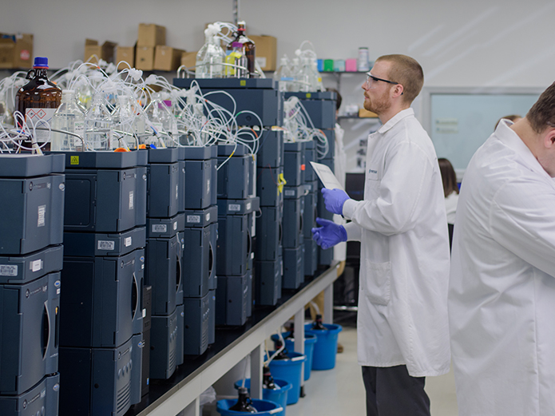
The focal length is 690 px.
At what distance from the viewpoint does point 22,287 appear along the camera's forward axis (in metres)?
1.40

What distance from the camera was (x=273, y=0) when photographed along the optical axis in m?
6.77

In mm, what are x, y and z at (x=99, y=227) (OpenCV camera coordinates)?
(-448, 50, 1765)

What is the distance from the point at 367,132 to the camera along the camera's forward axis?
6.62 m

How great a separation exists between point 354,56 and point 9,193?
555 centimetres

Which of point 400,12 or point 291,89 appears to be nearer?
point 291,89

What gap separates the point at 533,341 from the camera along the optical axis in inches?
55.9

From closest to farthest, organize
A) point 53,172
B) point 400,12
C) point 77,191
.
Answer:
point 53,172 < point 77,191 < point 400,12

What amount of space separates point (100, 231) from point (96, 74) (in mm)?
1376

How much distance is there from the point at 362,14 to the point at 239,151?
433cm

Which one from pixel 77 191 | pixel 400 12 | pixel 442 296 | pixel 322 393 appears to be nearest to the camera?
pixel 77 191

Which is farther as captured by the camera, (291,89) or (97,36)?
(97,36)

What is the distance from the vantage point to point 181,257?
7.33ft

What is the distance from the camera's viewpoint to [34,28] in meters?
7.30

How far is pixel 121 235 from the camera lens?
177cm

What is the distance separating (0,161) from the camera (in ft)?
4.53

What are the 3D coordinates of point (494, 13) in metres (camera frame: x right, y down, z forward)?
(2.04, -1.83, 6.32)

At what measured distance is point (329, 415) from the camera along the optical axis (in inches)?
135

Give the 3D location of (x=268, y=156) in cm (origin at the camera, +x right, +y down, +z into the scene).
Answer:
(-4, -23, 309)

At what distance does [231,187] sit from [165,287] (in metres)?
0.72

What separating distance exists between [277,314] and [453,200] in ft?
5.37

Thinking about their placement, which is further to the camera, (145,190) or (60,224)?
(145,190)

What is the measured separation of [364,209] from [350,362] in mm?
2311
